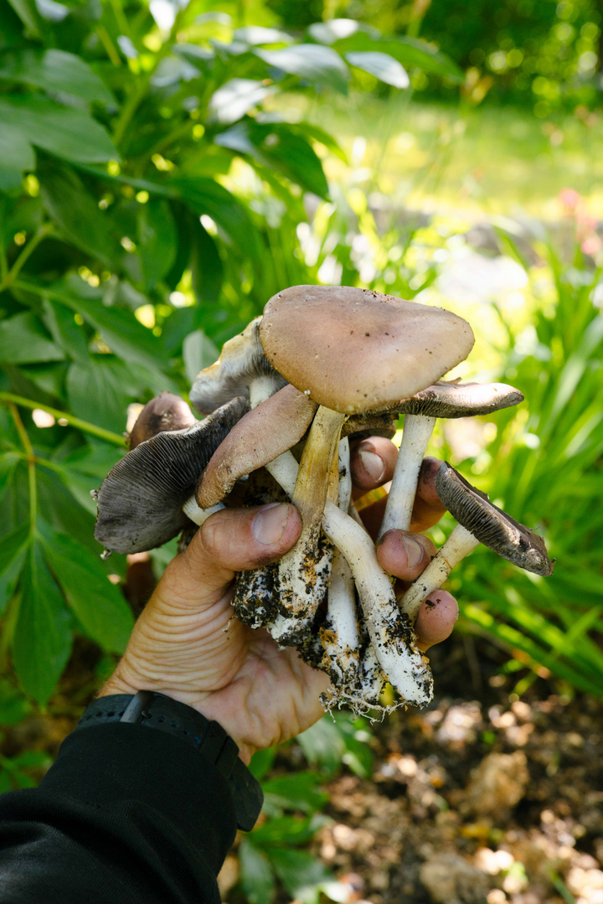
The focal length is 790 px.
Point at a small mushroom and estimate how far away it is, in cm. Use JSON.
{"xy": [346, 384], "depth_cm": 27.5}
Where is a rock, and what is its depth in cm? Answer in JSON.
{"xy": [497, 785], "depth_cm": 60.3}
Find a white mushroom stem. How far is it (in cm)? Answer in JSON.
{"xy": [372, 595], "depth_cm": 34.9}
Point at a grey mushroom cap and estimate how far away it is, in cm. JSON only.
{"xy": [159, 482], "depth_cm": 33.2}
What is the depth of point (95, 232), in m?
0.408
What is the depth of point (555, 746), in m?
0.654
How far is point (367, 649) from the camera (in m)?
0.359
